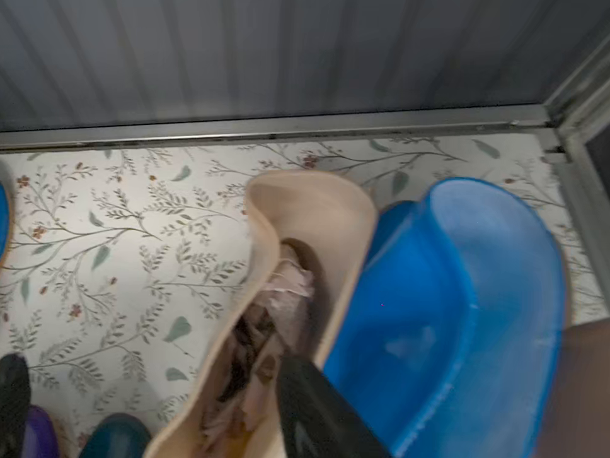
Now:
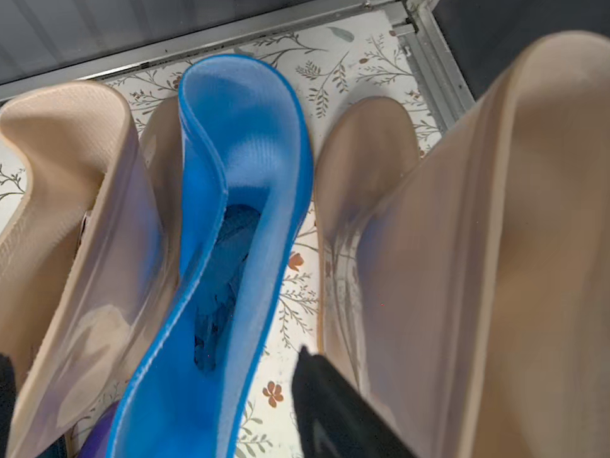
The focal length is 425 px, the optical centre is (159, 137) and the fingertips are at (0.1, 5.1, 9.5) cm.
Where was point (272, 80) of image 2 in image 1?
[519, 212]
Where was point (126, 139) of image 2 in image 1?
[371, 235]
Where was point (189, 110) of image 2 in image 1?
[438, 222]
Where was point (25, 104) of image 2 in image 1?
[271, 181]
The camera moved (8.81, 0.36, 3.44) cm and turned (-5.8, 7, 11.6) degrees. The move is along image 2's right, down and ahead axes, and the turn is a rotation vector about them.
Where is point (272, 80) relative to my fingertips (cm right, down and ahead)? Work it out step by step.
Same point in image 1: (519, 212)
Lens distortion: small
Corrected for the turn = (519, 212) rotated by (5.8, -7, -11.6) degrees = (440, 102)
Parallax in x = 440 - 272 = 168 px
Pixels from centre = 440 - 159 = 281 px
Depth = (focal length · move right - pixels from centre · move ahead) / parallax = (425 · 8.81 - 281 · 3.44) / 168 = (3744.25 - 966.64) / 168 = 2777.61 / 168 = 16.5 cm
Right of the camera = (x - centre x) · depth / focal length = (272 - 159) · 16.5 / 425 = 4.4 cm
Down from the camera = (y - centre y) · depth / focal length = (80 - 137) · 16.5 / 425 = -2.2 cm
Offset = (right, down, depth) - fingertips = (4.4, -2.2, 16.5) - (0.1, 5.1, 9.5) = (4.3, -7.3, 7.0) cm
If I closed now, would that point be between the fingertips? no
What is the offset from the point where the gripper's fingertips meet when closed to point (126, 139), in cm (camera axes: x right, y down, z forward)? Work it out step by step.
Same point in image 1: (371, 235)
Lens distortion: small
Corrected for the turn = (371, 235) rotated by (5.8, -7, -11.6) degrees = (318, 151)
Parallax in x = 318 - 126 = 192 px
Pixels from centre = 318 - 159 = 159 px
Depth = (focal length · move right - pixels from centre · move ahead) / parallax = (425 · 8.81 - 159 · 3.44) / 192 = (3744.25 - 546.96) / 192 = 3197.29 / 192 = 16.7 cm
Right of the camera = (x - centre x) · depth / focal length = (126 - 159) · 16.7 / 425 = -1.3 cm
Down from the camera = (y - centre y) · depth / focal length = (139 - 137) · 16.7 / 425 = 0.1 cm
Offset = (right, down, depth) - fingertips = (-1.3, 0.1, 16.7) - (0.1, 5.1, 9.5) = (-1.4, -5.0, 7.2) cm
If I closed now, would that point be between the fingertips? no
